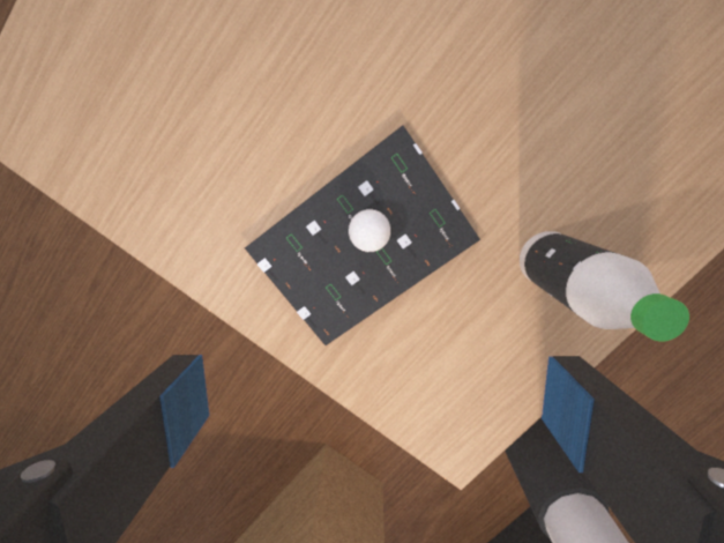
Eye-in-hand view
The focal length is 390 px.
Relative to the camera, pixel (395, 1) sits at a depth of 378 mm.
Relative to the camera, the ball located at (370, 230) sits at a depth of 383 mm.
Relative to the camera, pixel (425, 537) sits at a depth of 1640 mm.
Relative to the camera, the bottle located at (602, 285) sits at a depth of 300 mm.
Relative to the camera, pixel (204, 322) sits at a depth of 1409 mm.
Relative to the camera, the book located at (346, 273) sits at a depth of 438 mm.
Going straight from the book located at (346, 273) to the bottle located at (602, 285) covers 244 mm.
Taking depth into account, the ball located at (370, 230) and pixel (204, 322) are 1197 mm apart.
